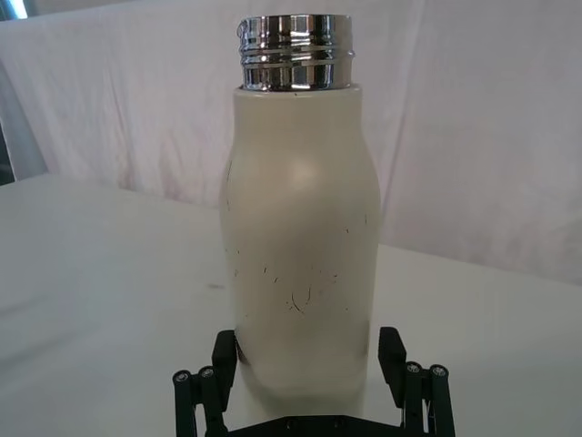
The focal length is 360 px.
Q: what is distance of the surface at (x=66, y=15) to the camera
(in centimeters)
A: Approx. 66 centimeters.
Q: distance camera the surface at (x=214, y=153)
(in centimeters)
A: Approx. 61 centimeters.
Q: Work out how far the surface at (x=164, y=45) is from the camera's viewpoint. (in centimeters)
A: Approx. 57 centimeters.
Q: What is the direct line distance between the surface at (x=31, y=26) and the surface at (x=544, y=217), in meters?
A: Approx. 0.95 meters.
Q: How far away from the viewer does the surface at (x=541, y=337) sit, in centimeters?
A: Approx. 29 centimeters.
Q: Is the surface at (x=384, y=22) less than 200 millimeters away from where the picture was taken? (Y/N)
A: N.
